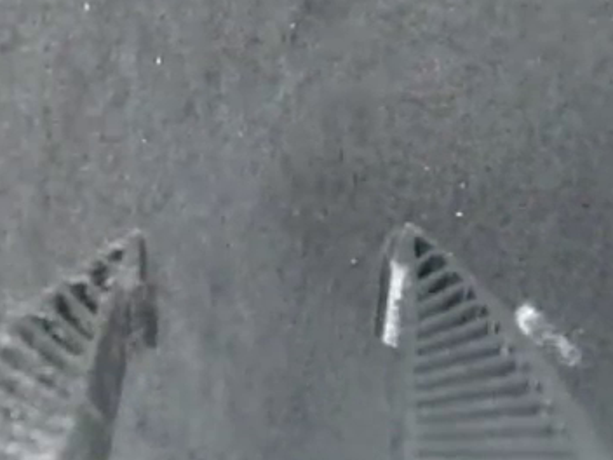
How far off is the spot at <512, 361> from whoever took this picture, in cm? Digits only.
10.5
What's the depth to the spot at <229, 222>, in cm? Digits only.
15.6
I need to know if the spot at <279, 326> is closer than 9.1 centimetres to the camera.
Nope.
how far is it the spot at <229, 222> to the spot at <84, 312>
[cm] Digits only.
5.2
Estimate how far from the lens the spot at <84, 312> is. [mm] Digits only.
108
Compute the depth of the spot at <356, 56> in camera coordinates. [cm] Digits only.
15.6
